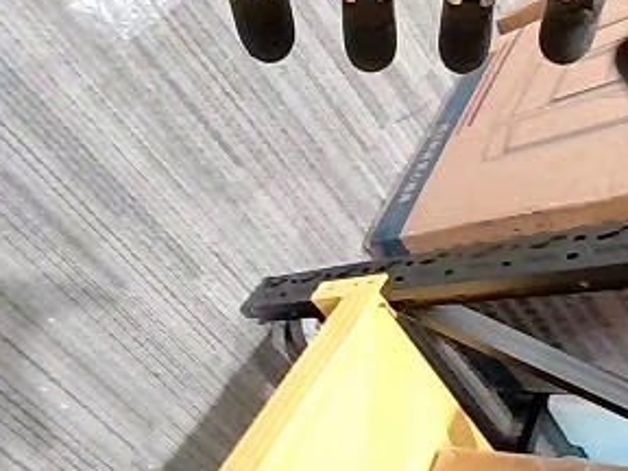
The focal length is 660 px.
The estimated depth of pixel (426, 321) from the camera is 57.3 cm.
The distance from the camera to pixel (491, 179) exceeds that to pixel (83, 343) by 10.6 cm.
Of the pair pixel (88, 188) and pixel (328, 114), the one farther out is pixel (328, 114).
The direct distance between pixel (417, 384) and pixel (426, 321) works out to 6.1 cm.
Going straight from pixel (88, 188) to pixel (262, 354) covers 25.2 cm.
The distance between the lens and pixel (417, 384) is 59.4 cm.
